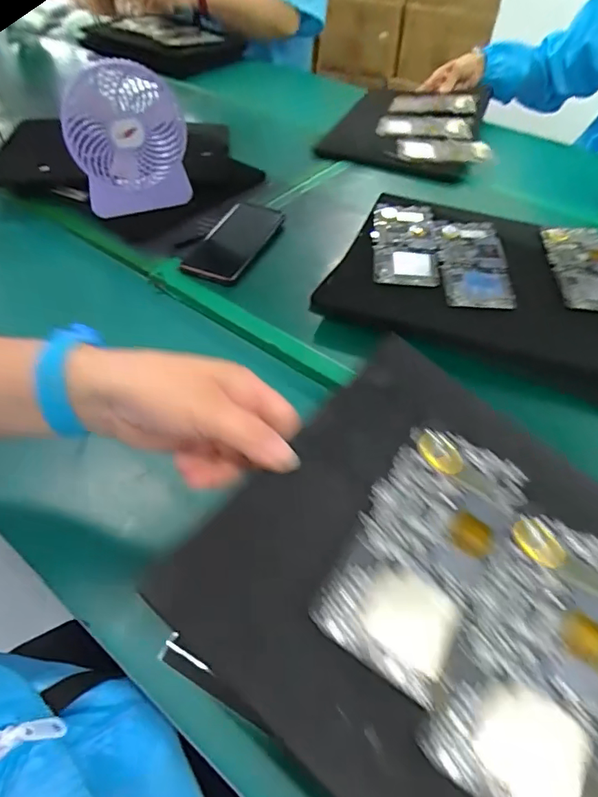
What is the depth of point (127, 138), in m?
0.562
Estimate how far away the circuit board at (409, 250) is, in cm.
58.3
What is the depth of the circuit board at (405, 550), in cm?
28.1
